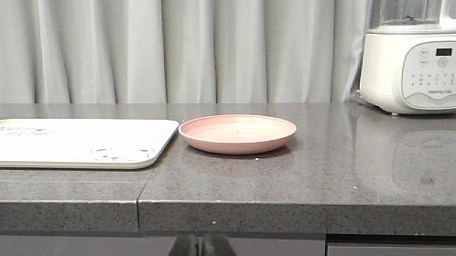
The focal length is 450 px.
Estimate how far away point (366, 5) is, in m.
1.054
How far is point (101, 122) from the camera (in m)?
0.918
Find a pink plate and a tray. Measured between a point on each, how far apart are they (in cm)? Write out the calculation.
Pink plate: at (239, 134), depth: about 80.7 cm
Tray: at (84, 144), depth: about 76.7 cm
Offset across the image: about 26.6 cm
Depth offset = 80.7 - 76.7 = 4.0 cm
Total distance = sqrt(offset across the image^2 + depth offset^2) = sqrt(26.6^2 + 4.0^2) = 26.9 cm
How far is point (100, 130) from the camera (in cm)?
86.3
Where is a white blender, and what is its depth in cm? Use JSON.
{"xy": [422, 41], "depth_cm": 85.4}
